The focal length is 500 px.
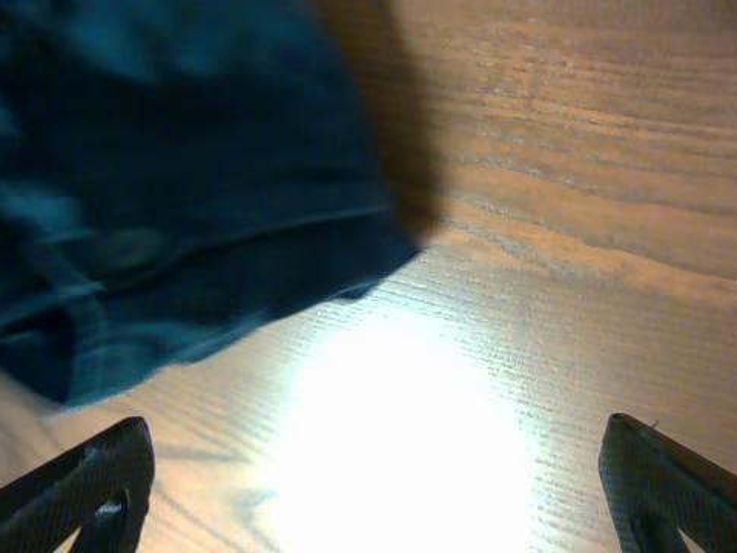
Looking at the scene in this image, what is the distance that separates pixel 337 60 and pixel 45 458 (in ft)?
1.37

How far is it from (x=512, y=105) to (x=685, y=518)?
9.46 inches

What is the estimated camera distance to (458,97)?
0.28m

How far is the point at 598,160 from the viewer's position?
0.849 feet

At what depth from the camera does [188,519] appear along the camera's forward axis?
0.39 meters

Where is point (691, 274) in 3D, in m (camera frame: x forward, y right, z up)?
(0.252, 0.166, 0.001)

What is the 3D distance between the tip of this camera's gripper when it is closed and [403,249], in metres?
0.19

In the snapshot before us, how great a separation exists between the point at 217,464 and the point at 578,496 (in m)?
0.25

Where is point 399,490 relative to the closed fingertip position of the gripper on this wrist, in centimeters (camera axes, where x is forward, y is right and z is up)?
(23.0, 2.0, -10.6)

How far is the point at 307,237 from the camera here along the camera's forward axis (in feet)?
0.86

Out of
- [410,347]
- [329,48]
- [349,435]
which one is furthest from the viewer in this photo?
[349,435]

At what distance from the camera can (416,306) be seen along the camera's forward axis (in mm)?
303

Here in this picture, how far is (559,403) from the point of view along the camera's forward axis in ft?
0.93

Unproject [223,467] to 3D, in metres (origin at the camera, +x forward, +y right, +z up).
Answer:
(0.372, -0.108, -0.143)

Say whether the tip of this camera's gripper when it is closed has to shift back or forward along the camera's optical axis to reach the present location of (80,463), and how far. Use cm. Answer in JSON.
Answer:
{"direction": "back", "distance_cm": 2.0}

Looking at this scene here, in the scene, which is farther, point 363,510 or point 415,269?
point 363,510

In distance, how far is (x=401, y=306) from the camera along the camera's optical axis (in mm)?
307

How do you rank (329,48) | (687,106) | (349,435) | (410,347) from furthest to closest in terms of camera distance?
(349,435) → (410,347) → (329,48) → (687,106)

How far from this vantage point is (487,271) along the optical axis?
28.6 cm

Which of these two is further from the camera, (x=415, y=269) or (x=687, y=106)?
(x=415, y=269)

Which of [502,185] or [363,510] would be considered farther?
[363,510]

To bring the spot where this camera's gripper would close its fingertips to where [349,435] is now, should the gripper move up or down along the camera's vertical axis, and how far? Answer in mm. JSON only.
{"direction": "down", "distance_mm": 71}

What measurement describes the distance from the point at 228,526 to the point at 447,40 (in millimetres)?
370

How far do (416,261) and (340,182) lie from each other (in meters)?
0.07

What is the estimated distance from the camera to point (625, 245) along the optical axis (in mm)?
260

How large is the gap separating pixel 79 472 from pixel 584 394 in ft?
0.87

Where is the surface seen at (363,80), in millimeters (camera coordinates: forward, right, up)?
(294, -3, 116)
